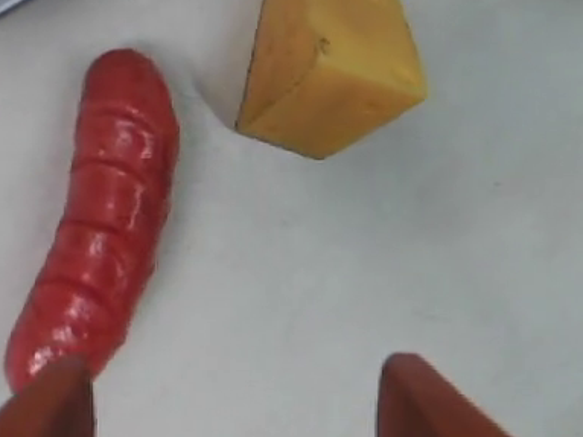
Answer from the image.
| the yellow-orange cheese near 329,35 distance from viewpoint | 7.5 inches |
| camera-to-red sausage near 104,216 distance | 7.1 inches |
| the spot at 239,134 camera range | 8.9 inches |
